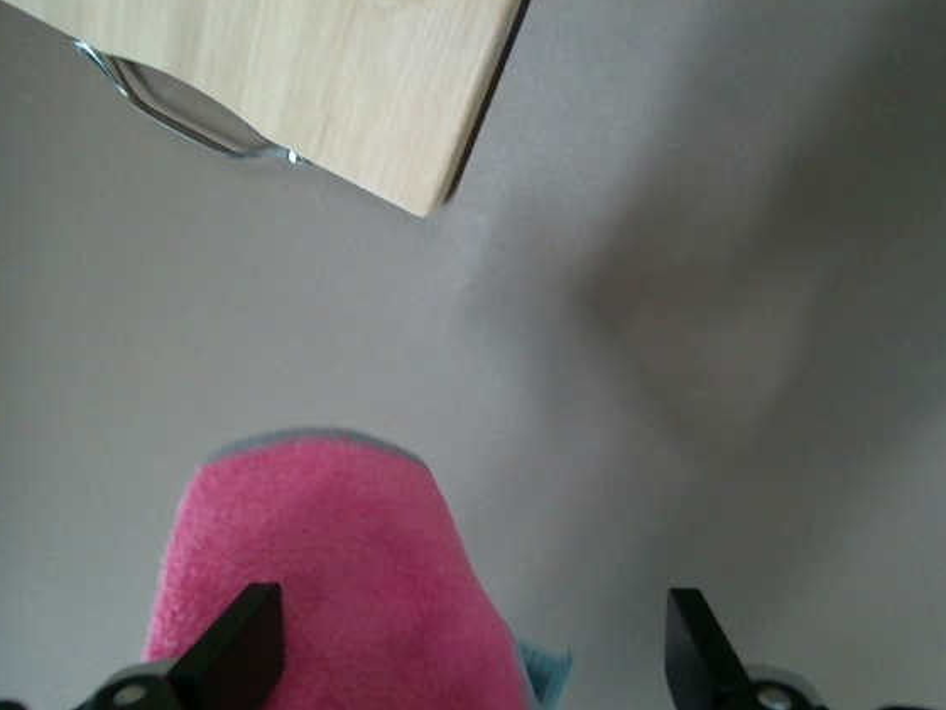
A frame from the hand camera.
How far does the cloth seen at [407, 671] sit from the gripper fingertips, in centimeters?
2.4 cm

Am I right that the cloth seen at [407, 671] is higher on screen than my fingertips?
no

